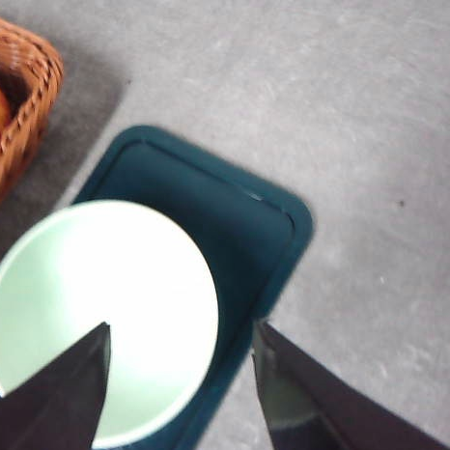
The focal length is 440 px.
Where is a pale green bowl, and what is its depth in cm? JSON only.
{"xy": [112, 263], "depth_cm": 28.7}
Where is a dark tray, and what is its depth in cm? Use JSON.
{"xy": [250, 227], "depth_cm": 30.1}
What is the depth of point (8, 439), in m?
0.07
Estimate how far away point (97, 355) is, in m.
0.10
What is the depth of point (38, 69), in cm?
28.8
